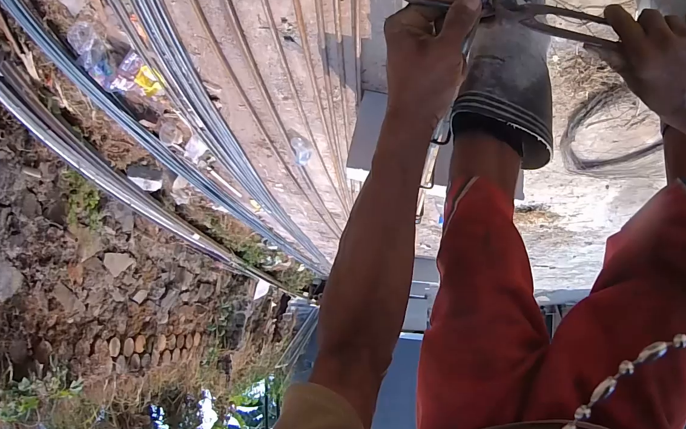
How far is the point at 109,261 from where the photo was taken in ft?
6.932

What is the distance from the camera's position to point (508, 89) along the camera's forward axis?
412 millimetres

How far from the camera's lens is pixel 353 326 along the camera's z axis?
29.6 centimetres

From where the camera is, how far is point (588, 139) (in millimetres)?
867

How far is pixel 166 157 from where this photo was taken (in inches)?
62.16

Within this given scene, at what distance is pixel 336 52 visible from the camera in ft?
2.395

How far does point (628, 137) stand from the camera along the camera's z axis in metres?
0.803

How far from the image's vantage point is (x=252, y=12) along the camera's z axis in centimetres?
66.8

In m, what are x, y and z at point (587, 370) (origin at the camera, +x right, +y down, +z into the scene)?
(0.239, 0.176, 0.305)

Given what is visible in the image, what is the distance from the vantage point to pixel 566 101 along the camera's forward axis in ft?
2.568
